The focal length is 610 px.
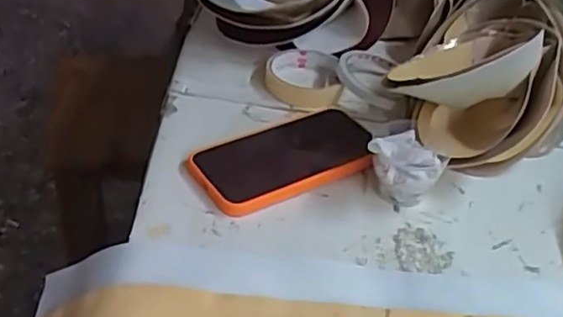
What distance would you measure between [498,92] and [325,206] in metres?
0.178

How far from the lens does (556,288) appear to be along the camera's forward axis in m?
0.457

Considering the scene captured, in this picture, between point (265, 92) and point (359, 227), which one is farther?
point (265, 92)

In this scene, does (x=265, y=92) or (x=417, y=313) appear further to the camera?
(x=265, y=92)

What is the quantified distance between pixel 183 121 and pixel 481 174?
27.9 cm

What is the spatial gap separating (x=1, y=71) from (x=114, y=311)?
1.674 meters

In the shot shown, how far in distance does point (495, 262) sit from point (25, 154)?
55.79 inches

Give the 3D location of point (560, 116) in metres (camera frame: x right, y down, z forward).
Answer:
(0.263, -0.037, 0.604)

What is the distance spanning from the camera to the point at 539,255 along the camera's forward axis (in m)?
0.490

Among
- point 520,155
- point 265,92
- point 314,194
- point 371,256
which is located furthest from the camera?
point 265,92

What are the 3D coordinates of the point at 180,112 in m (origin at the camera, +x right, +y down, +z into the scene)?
(-0.098, -0.042, 0.596)

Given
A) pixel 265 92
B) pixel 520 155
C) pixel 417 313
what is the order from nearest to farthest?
pixel 417 313, pixel 520 155, pixel 265 92

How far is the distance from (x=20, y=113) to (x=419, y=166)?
4.879ft

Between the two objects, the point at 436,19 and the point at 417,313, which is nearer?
the point at 417,313

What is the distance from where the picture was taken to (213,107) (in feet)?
2.004

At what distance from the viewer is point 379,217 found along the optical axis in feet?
1.649

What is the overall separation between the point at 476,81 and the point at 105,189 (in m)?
1.068

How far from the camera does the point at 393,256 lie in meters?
0.473

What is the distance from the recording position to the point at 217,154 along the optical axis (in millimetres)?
534

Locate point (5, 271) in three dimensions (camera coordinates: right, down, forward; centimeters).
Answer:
(-61.2, 24.9, 130.9)

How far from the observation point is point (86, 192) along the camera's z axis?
144.1cm

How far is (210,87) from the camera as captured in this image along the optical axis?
2.063 ft

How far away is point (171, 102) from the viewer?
606mm
